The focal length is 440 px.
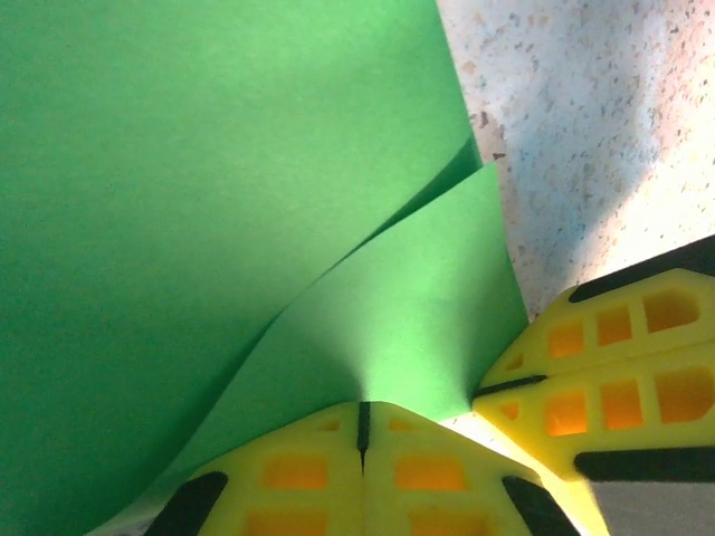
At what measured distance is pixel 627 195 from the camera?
0.472ft

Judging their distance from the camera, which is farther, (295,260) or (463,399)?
(463,399)

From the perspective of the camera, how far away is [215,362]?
70mm

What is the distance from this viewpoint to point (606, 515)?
0.297ft

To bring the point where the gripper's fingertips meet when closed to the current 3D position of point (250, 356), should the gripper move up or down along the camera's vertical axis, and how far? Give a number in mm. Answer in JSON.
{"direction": "up", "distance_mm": 19}

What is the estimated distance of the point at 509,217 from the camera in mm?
108

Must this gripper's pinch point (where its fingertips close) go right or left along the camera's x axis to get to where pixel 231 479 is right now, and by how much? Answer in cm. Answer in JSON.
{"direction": "left", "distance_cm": 1.9}

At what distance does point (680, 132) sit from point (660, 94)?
2.7 cm

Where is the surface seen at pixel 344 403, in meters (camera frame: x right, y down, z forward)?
(-0.003, 0.027, 0.088)

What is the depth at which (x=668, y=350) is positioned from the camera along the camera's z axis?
8.5 cm

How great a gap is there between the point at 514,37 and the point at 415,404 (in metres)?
0.085

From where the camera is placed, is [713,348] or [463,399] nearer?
[713,348]

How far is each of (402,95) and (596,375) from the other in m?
0.071

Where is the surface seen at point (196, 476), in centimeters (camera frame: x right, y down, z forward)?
(-2.4, 3.1, 6.3)

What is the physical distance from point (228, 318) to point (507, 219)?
0.236ft

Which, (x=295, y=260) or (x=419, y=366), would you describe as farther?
(x=419, y=366)

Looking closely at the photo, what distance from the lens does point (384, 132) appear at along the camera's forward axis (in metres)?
0.078

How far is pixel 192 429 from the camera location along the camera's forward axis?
71 millimetres

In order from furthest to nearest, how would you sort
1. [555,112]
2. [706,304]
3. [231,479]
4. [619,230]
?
1. [619,230]
2. [555,112]
3. [706,304]
4. [231,479]

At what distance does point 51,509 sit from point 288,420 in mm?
37

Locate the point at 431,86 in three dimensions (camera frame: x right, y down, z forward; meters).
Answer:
(0.014, -0.034, 0.082)

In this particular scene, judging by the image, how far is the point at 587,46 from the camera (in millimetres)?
107

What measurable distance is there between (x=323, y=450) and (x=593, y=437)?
0.181 ft

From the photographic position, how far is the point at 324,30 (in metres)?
0.066

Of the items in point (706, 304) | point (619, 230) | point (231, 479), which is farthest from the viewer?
point (619, 230)

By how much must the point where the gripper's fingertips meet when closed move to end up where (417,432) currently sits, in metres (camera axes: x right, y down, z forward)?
(0.009, -0.006, -0.018)

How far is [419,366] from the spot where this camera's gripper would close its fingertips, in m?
0.019
